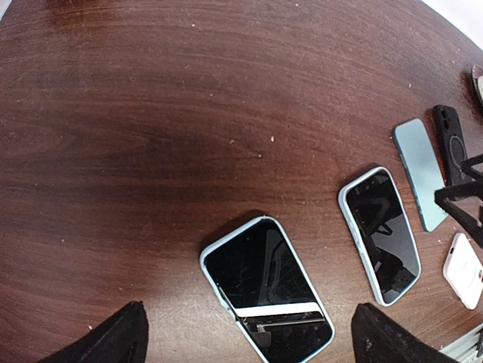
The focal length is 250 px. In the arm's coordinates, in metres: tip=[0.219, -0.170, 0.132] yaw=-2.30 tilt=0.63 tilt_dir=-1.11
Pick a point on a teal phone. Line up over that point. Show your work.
Teal phone: at (411, 139)
Going straight down, the gripper lands at: (215, 273)
Gap right in the image ~ 0.248 m
Gap up in the image ~ 0.146 m
Image right, in the arm's axes = (cos(yaw), sin(yaw)) = (cos(-2.30), sin(-2.30)) = (-0.666, -0.746)
Image up, in the arm's axes = (-sin(yaw), cos(yaw)) = (0.746, -0.666)
Move = gap right * image right + gap up * image up = 0.248 * (-0.666, -0.746) + 0.146 * (0.746, -0.666) = (-0.056, -0.282) m
New position = tip + move = (0.219, -0.170) + (-0.056, -0.282) = (0.163, -0.452) m
Length of the move = sqrt((-0.056)**2 + (-0.282)**2) = 0.288 m
Lined up before the move (within 0.02 m)? 0.288 >= 0.02, so no
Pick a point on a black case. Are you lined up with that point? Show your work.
Black case: at (447, 119)
Going straight down, the gripper lands at: (215, 273)
Gap right in the image ~ 0.344 m
Gap up in the image ~ 0.195 m
Image right, in the arm's axes = (cos(yaw), sin(yaw)) = (cos(-2.30), sin(-2.30)) = (-0.666, -0.746)
Image up, in the arm's axes = (-sin(yaw), cos(yaw)) = (0.746, -0.666)
Move = gap right * image right + gap up * image up = 0.344 * (-0.666, -0.746) + 0.195 * (0.746, -0.666) = (-0.084, -0.386) m
New position = tip + move = (0.219, -0.170) + (-0.084, -0.386) = (0.135, -0.556) m
Length of the move = sqrt((-0.084)**2 + (-0.386)**2) = 0.395 m
Lined up (within 0.02 m)? 0.395 >= 0.02, so no
